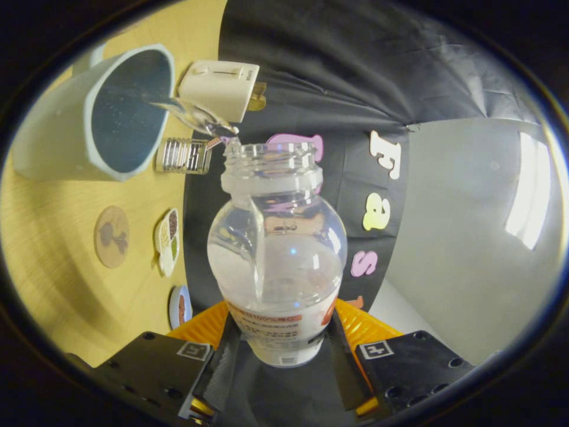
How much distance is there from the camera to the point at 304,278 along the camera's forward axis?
0.244 ft

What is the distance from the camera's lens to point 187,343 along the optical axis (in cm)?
6.2

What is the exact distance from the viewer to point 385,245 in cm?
122.4

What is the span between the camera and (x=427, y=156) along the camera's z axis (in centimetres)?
120.2

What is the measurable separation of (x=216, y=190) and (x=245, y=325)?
0.737 m

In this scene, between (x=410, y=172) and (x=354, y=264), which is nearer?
(x=354, y=264)

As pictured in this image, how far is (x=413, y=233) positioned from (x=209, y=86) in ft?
5.658

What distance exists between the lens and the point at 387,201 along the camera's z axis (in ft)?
3.894

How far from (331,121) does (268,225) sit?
1.101 metres

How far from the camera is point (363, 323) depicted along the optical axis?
0.296ft

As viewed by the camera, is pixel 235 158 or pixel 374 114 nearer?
pixel 235 158

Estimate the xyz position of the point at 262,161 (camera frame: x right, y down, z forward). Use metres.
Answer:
(-0.009, -0.023, 0.072)

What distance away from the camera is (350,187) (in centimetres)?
103.9

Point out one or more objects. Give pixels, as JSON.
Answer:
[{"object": "light blue cup", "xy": [99, 115]}]

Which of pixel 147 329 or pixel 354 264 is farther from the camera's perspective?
pixel 354 264

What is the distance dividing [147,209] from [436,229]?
67.24 inches

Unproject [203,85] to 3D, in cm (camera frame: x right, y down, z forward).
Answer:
(-15.7, -28.4, 27.0)

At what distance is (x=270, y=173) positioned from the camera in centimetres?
7.2
